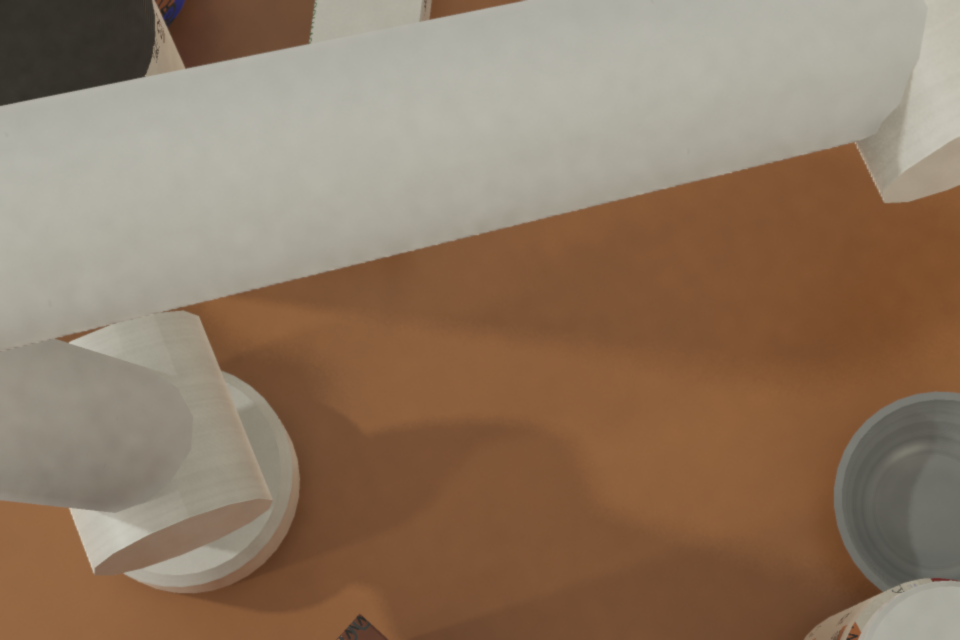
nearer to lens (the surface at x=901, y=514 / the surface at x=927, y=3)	the surface at x=927, y=3
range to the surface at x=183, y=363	65.2 cm
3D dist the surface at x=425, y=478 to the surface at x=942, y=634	23.2 cm
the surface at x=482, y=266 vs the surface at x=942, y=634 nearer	the surface at x=942, y=634
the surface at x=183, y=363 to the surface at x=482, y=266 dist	17.1 cm
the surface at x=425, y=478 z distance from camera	76.6 cm
